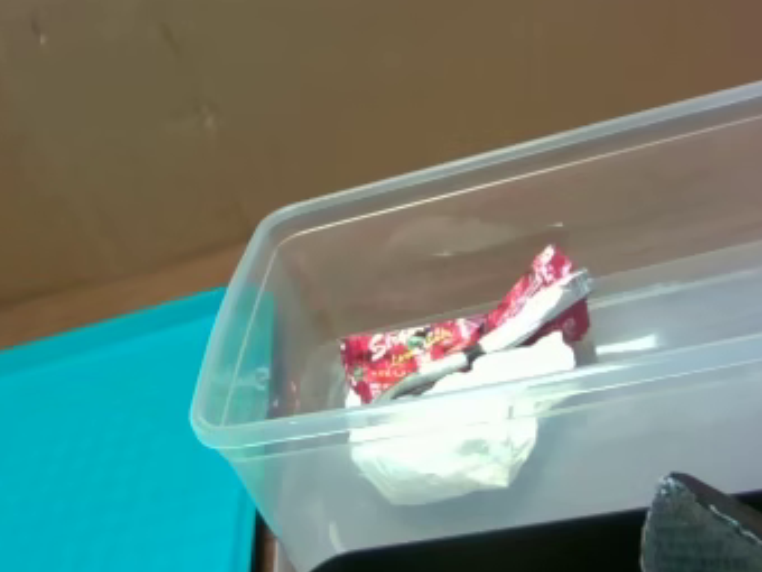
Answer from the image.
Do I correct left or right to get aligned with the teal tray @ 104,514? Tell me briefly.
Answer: I'm going with left.
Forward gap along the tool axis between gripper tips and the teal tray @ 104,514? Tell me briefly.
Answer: Around 0.22 meters to go.
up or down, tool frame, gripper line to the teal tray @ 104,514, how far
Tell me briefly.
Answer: Around 0.22 meters down, I think.
